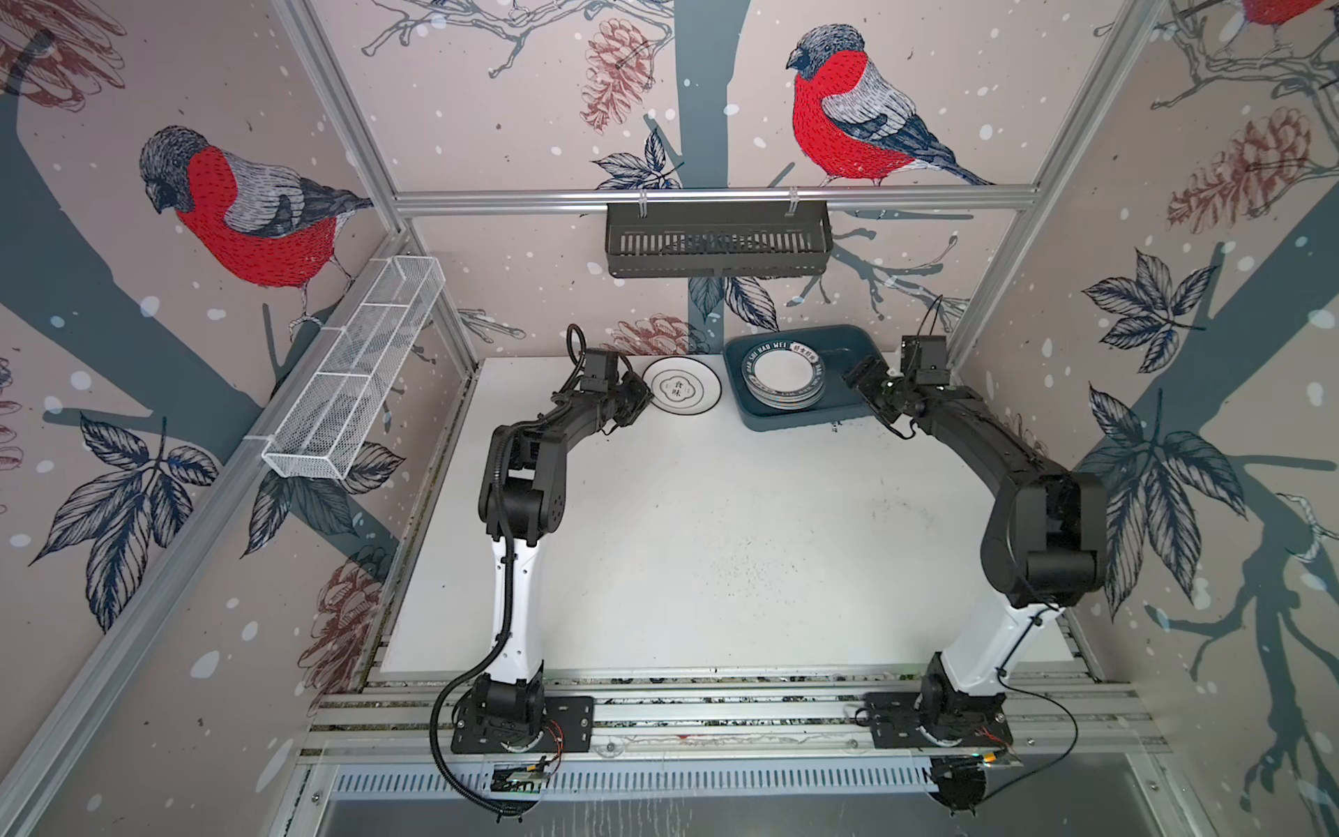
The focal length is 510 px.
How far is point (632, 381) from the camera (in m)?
0.992
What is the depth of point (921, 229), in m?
1.022
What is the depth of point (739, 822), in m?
0.676
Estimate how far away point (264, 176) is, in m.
0.692
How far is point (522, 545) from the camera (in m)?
0.623
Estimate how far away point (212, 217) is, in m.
0.617
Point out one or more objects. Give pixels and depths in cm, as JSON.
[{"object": "aluminium front rail", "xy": [641, 716], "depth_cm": 75.6}, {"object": "teal plastic bin", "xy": [756, 414], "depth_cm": 107.6}, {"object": "black hanging wire basket", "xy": [685, 240], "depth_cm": 107.5}]
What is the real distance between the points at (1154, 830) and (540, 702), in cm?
83.7
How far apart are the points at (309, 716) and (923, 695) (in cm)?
88.1
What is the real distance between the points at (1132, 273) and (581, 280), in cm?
95.9
